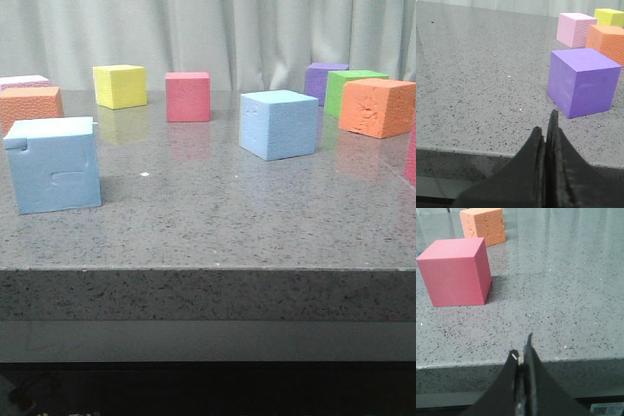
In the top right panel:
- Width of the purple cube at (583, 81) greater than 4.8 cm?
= yes
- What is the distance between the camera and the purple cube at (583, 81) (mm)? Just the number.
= 220
